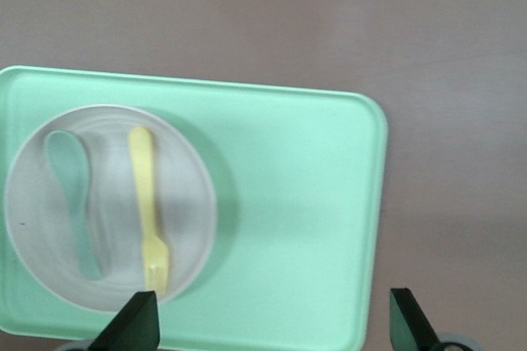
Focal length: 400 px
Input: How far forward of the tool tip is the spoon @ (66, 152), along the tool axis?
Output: 0.208 meters
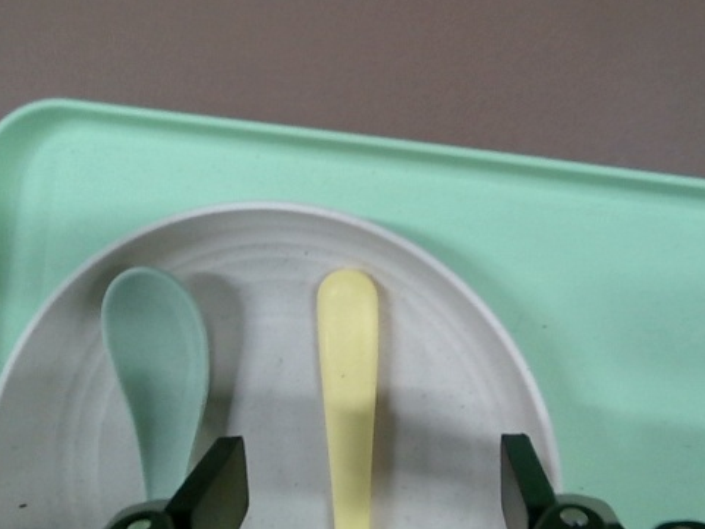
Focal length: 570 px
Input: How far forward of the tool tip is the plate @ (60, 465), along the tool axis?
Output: 0.044 meters
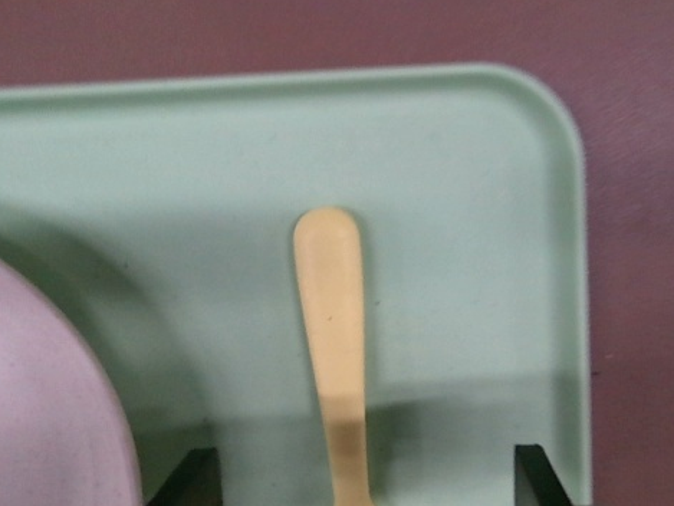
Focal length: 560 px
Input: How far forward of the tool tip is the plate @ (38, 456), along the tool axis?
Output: 0.028 meters
